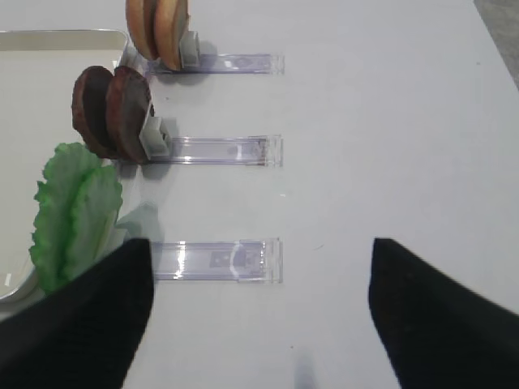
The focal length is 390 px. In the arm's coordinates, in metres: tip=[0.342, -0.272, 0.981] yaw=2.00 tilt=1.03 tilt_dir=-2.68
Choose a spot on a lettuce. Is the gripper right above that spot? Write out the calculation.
Lettuce: pixel (74, 212)
Going straight down, the gripper lands at: (273, 384)
Gap right in the picture: about -0.125 m
Gap up in the picture: about 0.085 m
Picture right, in the arm's axes = (cos(yaw), sin(yaw)) = (cos(2.00), sin(2.00)) = (-0.416, 0.909)
Picture up, in the arm's axes = (-sin(yaw), cos(yaw)) = (-0.909, -0.416)
Move = gap right * picture right + gap up * picture up = -0.125 * (-0.416, 0.909) + 0.085 * (-0.909, -0.416) = (-0.025, -0.149) m
New position = tip + move = (0.342, -0.272) + (-0.025, -0.149) = (0.317, -0.421) m
Length of the move = sqrt((-0.025)^2 + (-0.149)^2) = 0.151 m
Lined up (within 0.02 m)? 0.151 >= 0.02, so no
